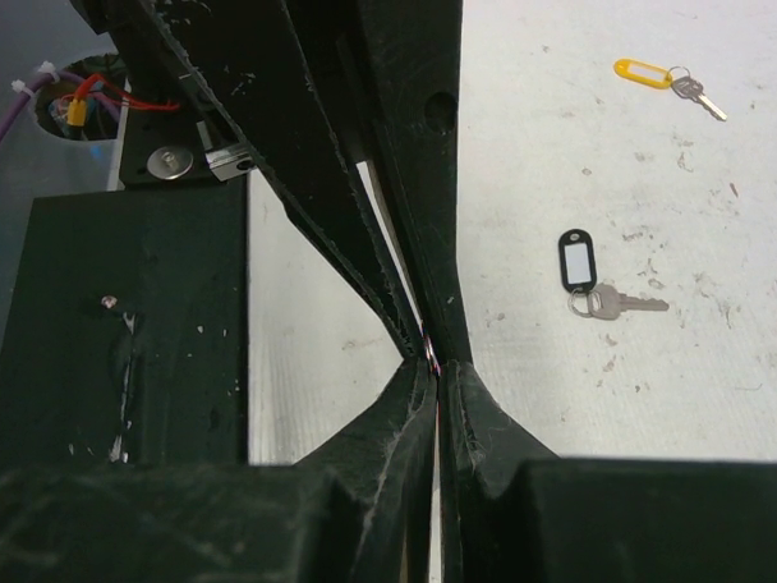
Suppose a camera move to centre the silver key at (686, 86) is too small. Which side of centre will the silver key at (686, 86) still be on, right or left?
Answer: Right.
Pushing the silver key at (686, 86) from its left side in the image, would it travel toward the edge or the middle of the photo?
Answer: The edge.
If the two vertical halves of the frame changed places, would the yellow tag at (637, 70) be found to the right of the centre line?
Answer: No.
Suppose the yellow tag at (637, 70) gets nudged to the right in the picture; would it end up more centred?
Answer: No.
